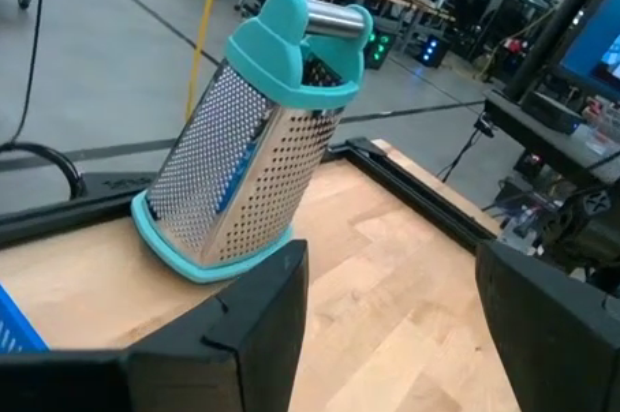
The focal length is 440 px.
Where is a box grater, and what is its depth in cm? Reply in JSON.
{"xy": [217, 205], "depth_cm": 35.6}
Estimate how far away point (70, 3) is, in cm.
297.1
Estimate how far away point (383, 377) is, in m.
0.401
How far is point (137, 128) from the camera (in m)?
2.102
